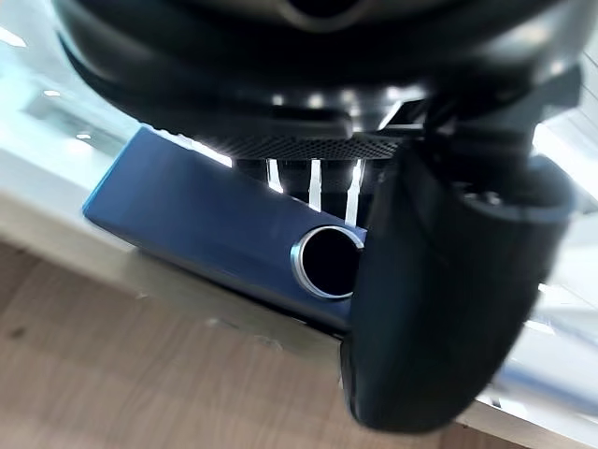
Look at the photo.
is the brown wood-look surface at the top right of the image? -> No, the brown wood-look surface is along the bottom, mostly at the lower left.
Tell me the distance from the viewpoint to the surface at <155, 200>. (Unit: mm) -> About 107 mm from the camera.
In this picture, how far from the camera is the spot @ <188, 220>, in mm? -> The depth is 100 mm.
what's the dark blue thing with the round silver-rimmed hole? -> It looks like a dark blue box file or binder with a metal-ringed finger hole, though I can't be certain from this angle.
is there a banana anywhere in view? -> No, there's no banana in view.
